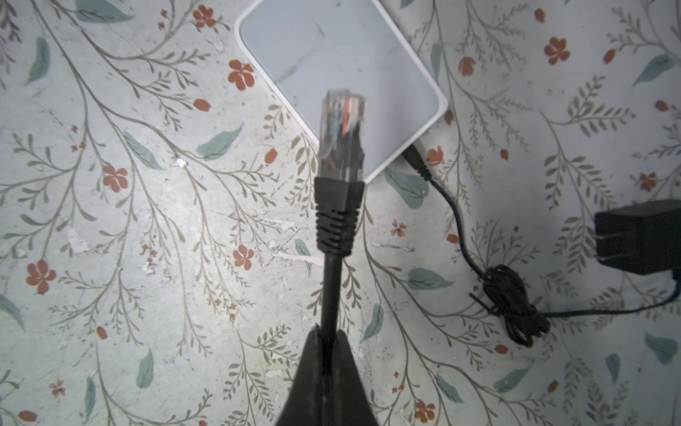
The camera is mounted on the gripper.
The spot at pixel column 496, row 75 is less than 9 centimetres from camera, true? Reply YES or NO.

NO

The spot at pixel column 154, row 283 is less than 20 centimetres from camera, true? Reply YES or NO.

YES

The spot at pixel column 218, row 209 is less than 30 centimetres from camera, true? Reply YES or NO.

YES

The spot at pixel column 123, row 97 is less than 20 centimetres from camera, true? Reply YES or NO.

YES

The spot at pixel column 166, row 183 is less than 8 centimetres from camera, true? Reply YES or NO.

NO

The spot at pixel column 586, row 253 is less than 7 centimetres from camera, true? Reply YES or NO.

NO

